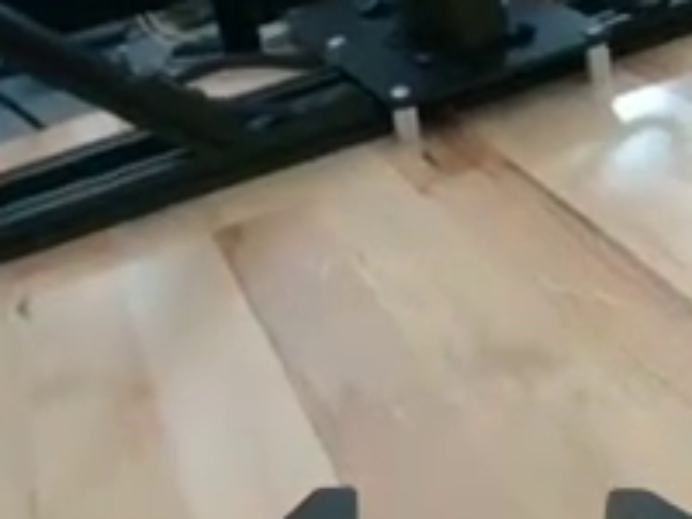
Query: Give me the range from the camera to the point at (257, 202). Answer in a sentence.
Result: Judging by eye, the point at (257, 202) is 0.540 m from the camera.
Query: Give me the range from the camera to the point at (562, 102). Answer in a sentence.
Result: Judging by eye, the point at (562, 102) is 0.567 m from the camera.
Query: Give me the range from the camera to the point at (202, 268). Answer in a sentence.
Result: Judging by eye, the point at (202, 268) is 0.493 m from the camera.
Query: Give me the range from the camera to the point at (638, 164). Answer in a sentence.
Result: Judging by eye, the point at (638, 164) is 0.486 m from the camera.
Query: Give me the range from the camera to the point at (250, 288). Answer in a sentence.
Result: Judging by eye, the point at (250, 288) is 0.466 m from the camera.
